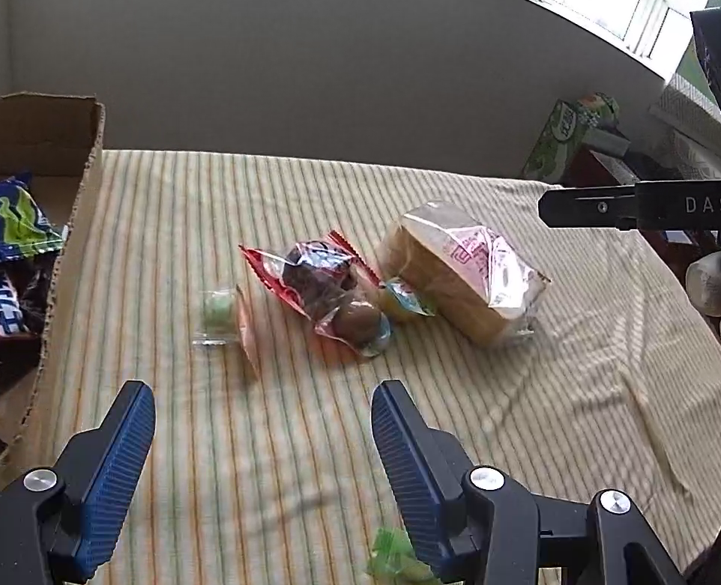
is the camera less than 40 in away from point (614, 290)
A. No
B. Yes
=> B.
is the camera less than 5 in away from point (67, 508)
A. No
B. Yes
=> B.
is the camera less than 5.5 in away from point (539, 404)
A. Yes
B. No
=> B.
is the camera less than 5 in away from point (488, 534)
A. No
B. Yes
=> B.
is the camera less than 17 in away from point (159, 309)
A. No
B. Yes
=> B.
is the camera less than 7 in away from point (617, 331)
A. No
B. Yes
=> A.
